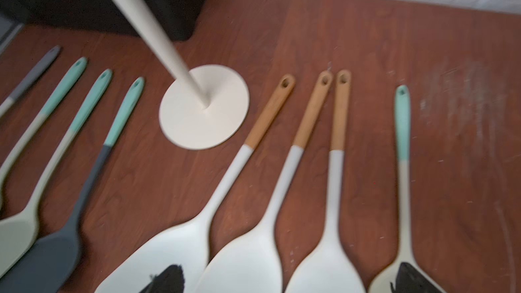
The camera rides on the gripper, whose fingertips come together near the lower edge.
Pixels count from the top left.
[request] In the gripper's frame, what is the left/right and up/down move toward the green handle at pixel x=103, y=81? In centimetres, please.
[reply] 30.7 centimeters to the left and 1.9 centimeters up, roughly.
[request] Looking at the image, how far left or right of the fingertips is the teal handle at pixel x=136, y=88? In centimetres, please.
[reply] Roughly 24.6 centimeters to the left.
[request] Along the tool's pointing axis, how far past the tip is the teal handle at pixel x=136, y=88? In centimetres, please.
[reply] The teal handle at pixel x=136, y=88 is 29.3 centimeters ahead.
[request] The teal handle at pixel x=136, y=88 relative to the end effector axis, up/down, as seen from the wrist camera? In centimetres, please.
[reply] 1.2 centimeters up.
[request] Looking down the gripper's axis, how far ahead of the tips is the green handle at pixel x=103, y=81? In centimetres, please.
[reply] Looks like 30.7 centimeters.
